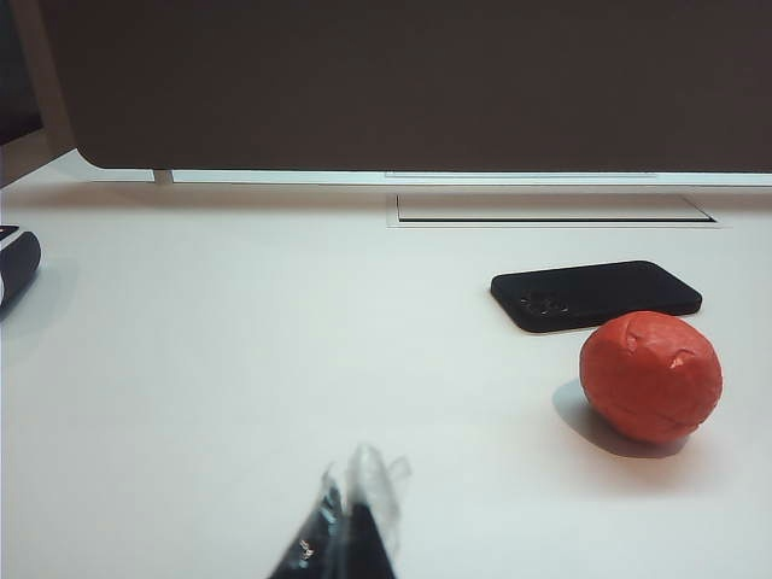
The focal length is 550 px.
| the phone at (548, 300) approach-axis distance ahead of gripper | 33 centimetres |
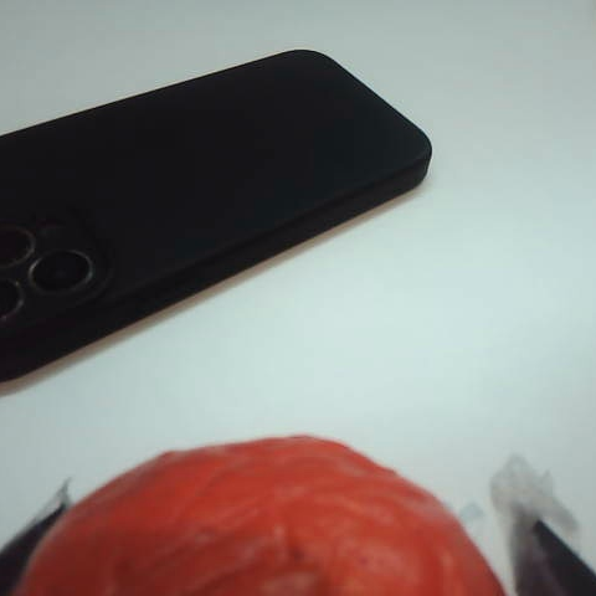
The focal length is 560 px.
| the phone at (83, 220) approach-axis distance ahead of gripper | 9 centimetres |
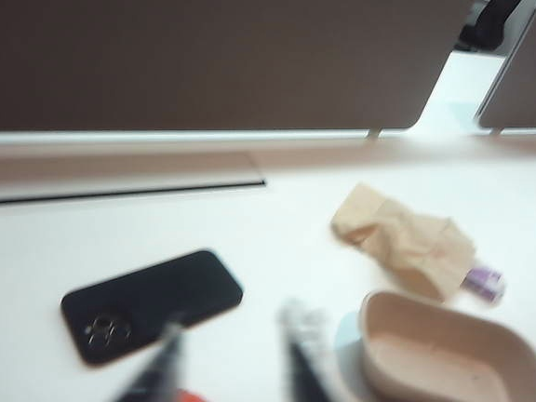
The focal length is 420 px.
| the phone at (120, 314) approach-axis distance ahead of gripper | 22 centimetres |
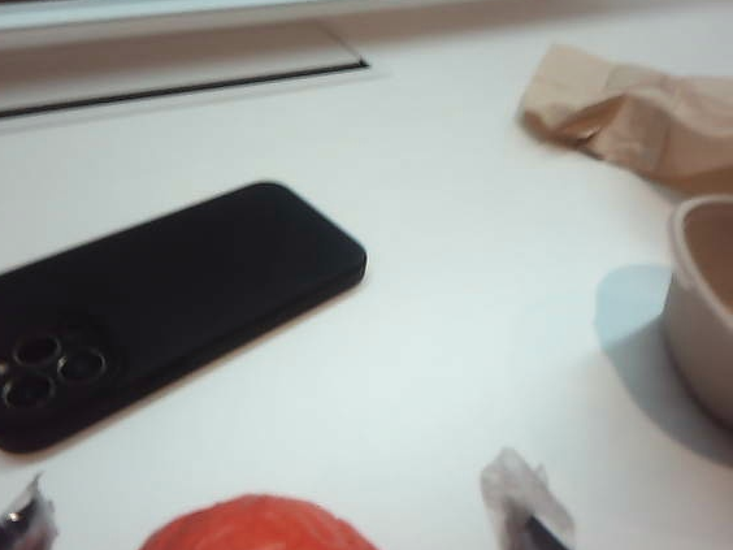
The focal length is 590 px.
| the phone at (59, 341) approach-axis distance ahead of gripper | 11 centimetres |
